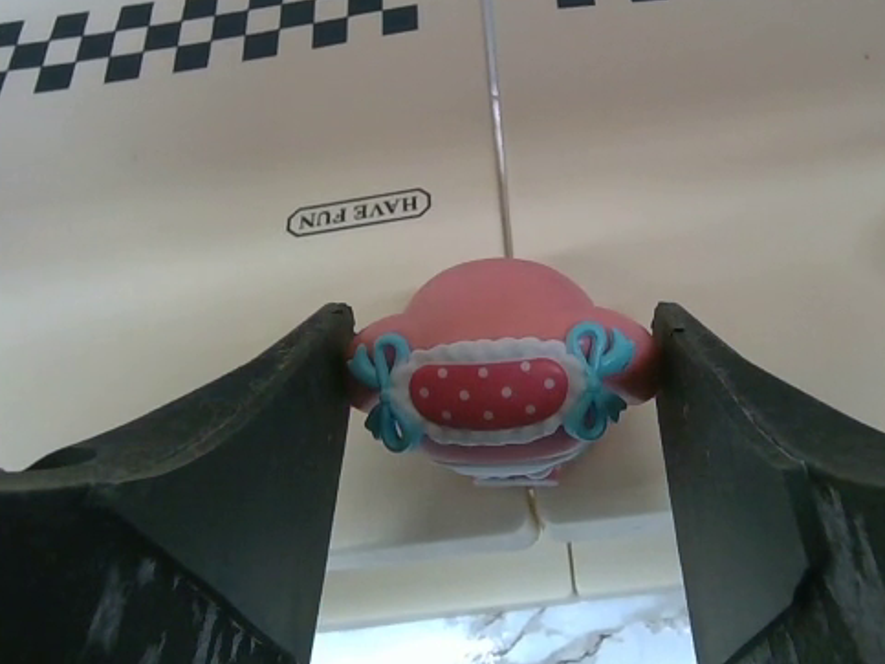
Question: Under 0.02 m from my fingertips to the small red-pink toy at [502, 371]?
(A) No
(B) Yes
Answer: (A) No

